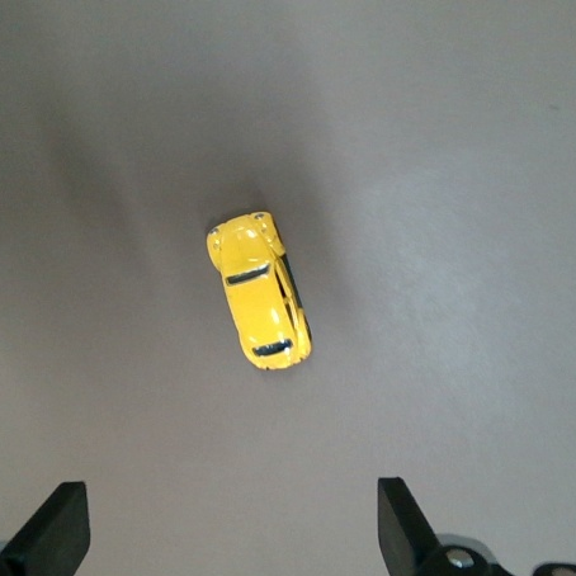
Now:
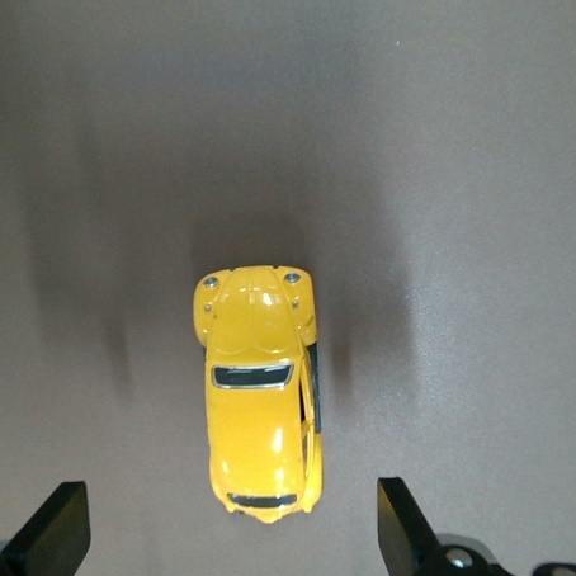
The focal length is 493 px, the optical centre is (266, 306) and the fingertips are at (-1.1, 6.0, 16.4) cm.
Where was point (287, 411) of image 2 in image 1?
[271, 289]
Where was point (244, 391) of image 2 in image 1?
[245, 284]
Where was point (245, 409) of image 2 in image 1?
[248, 293]
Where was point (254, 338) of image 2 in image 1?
[245, 254]
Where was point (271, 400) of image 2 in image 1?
[261, 285]
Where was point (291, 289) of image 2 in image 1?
[259, 223]
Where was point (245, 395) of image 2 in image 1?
[246, 286]
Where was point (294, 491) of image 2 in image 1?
[289, 337]
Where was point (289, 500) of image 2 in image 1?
[289, 343]
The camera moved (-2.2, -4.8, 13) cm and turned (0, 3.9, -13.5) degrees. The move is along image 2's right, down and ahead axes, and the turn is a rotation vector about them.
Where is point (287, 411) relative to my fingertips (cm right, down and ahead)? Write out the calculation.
Match in image 1: (271, 289)
Lens distortion: small
Without the rotation = (271, 289) rotated by (0, -3.9, 13.5) degrees = (242, 287)
Disparity in y = 287 - 411 = -124 px
Pixels from centre = 287 - 306 = -19 px
Depth = (focal length * move down - pixels from centre * move ahead) / disparity = (493 * (-4.8) - (-19) * 13) / (-124) = (-2366.4 - (-247)) / (-124) = -2119.4 / (-124) = 17.1 cm
Right of the camera = (x - centre x) * depth / focal length = (287 - 266) * 17.1 / 493 = 0.7 cm
Down from the camera = (y - centre y) * depth / focal length = (411 - 306) * 17.1 / 493 = 3.6 cm
From the fingertips = (right, down, depth) - fingertips = (0.7, 3.6, 17.1) - (-1.1, 6.0, 16.4) = (1.8, -2.4, 0.7) cm
Between the fingers? no
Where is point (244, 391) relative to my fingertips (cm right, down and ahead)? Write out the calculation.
Match in image 1: (245, 284)
Lens distortion: small
Without the rotation = (245, 284) rotated by (0, -3.9, 13.5) degrees = (217, 276)
Disparity in y = 276 - 391 = -115 px
Pixels from centre = 276 - 306 = -30 px
Depth = (focal length * move down - pixels from centre * move ahead) / disparity = (493 * (-4.8) - (-30) * 13) / (-115) = (-2366.4 - (-390)) / (-115) = -1976.4 / (-115) = 17.2 cm
Right of the camera = (x - centre x) * depth / focal length = (244 - 266) * 17.2 / 493 = -0.8 cm
Down from the camera = (y - centre y) * depth / focal length = (391 - 306) * 17.2 / 493 = 3.0 cm
From the fingertips = (right, down, depth) - fingertips = (-0.8, 3.0, 17.2) - (-1.1, 6.0, 16.4) = (0.3, -3.0, 0.8) cm
Between the fingers? no
